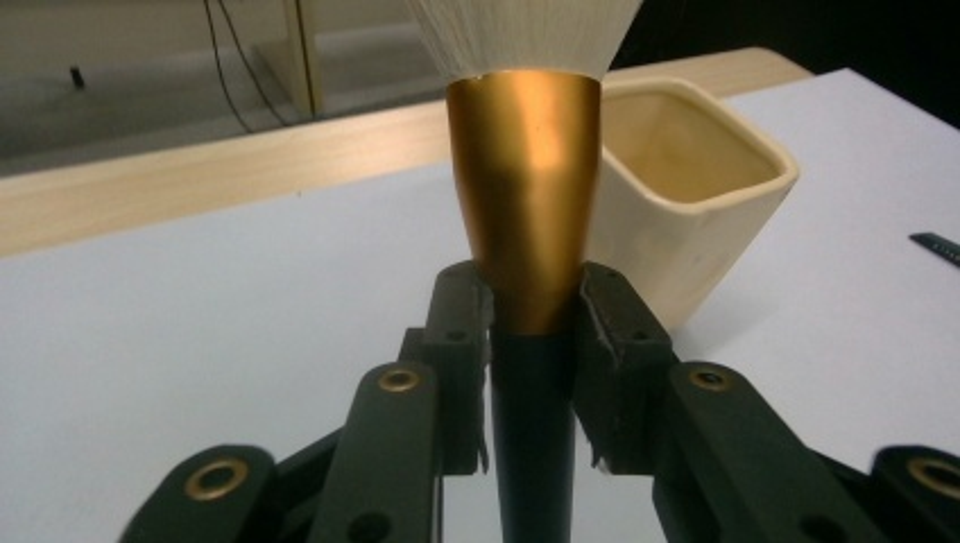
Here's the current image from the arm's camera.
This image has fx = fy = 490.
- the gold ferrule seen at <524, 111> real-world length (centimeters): 4
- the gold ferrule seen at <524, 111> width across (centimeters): 2
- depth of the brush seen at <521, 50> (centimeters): 7
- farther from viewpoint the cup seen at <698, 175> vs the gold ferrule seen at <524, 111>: cup
